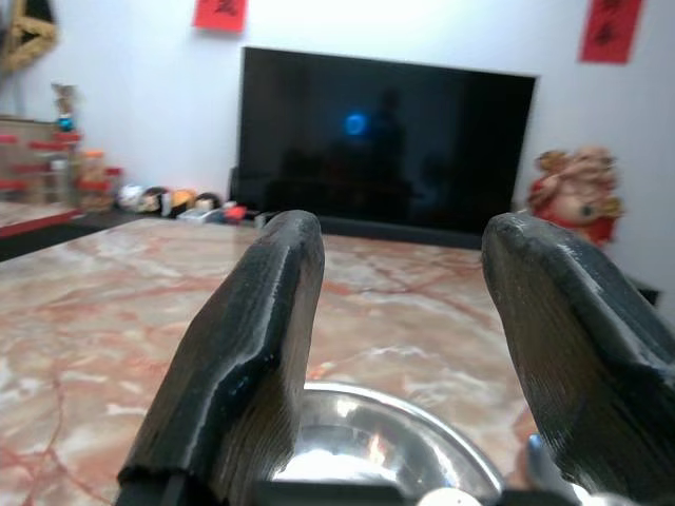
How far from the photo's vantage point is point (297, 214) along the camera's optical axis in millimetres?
92

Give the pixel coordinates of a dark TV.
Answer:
(385,138)

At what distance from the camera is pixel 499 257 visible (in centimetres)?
9.1

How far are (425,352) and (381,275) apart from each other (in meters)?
0.237

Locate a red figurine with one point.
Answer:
(575, 191)

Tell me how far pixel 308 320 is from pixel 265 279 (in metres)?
0.017

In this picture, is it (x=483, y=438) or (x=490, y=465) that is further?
(x=483, y=438)

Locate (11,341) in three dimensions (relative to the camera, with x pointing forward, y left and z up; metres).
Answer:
(0.367, 0.281, -0.081)

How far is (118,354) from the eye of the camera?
1.178 ft

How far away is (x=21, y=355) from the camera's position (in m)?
0.346

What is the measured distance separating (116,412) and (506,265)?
0.291 metres

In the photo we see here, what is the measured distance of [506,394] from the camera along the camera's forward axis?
0.353 meters

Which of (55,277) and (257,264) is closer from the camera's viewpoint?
(257,264)

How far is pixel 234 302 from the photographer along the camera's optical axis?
6.4cm

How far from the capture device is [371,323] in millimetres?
467

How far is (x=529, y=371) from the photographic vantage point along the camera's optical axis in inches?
3.16

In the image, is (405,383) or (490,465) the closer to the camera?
(490,465)

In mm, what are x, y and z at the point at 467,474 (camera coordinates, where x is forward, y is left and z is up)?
(203, -62, -109)

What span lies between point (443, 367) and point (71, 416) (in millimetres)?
291
